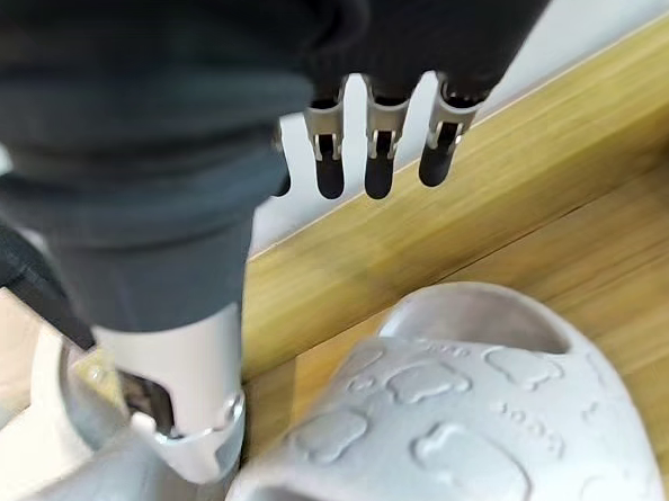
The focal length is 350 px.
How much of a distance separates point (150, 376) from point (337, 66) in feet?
0.27

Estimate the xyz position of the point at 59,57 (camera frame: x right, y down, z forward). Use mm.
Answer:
(-32, -22, 40)

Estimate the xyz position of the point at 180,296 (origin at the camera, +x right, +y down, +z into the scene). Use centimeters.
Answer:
(-3.3, 1.0, 7.5)

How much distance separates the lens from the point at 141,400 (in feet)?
0.30

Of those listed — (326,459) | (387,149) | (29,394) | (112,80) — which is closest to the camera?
(112,80)

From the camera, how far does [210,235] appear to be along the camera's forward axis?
0.236 feet

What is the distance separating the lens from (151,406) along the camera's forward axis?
9.5cm

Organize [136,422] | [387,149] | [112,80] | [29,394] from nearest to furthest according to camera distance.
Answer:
1. [112,80]
2. [136,422]
3. [387,149]
4. [29,394]

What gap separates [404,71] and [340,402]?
3.21 inches

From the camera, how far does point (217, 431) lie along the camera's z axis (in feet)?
0.31

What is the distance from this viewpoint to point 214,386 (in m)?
0.09

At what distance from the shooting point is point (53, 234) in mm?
59

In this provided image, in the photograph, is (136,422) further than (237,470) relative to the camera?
No

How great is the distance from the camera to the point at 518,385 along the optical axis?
9.9 cm

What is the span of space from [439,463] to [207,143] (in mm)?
82

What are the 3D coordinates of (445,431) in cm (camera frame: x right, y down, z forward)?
(2.7, 4.4, 8.6)

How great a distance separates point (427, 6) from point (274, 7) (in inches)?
0.99

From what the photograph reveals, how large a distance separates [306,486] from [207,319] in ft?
0.14

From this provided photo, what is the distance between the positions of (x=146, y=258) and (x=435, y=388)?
7.9 centimetres

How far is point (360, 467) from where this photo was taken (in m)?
0.07

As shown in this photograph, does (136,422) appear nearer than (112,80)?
No

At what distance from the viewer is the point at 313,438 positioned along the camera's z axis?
8.4 cm

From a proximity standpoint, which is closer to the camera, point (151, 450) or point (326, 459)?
point (326, 459)
